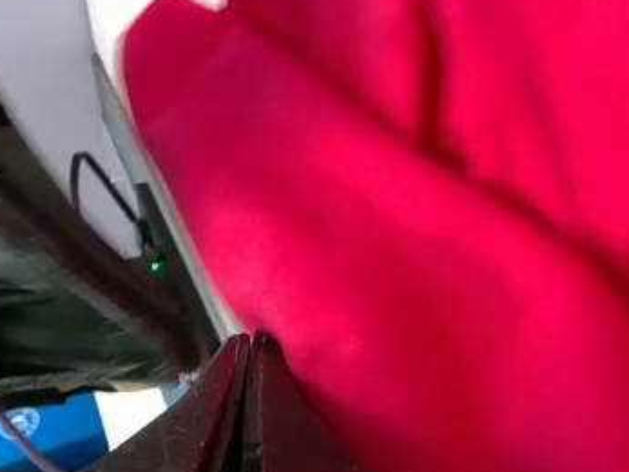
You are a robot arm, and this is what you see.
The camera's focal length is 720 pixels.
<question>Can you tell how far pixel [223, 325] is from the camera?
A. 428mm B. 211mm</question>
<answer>A. 428mm</answer>
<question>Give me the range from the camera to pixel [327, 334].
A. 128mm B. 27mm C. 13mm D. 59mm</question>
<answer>A. 128mm</answer>
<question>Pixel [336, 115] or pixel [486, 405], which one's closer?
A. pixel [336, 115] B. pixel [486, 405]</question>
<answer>B. pixel [486, 405]</answer>
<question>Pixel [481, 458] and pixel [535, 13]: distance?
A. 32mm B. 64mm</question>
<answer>B. 64mm</answer>
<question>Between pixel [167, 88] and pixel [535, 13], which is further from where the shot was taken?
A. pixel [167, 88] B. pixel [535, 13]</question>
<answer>A. pixel [167, 88]</answer>
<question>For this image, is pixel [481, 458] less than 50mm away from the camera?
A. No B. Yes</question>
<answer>A. No</answer>
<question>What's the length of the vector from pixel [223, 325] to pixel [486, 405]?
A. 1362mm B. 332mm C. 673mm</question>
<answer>B. 332mm</answer>
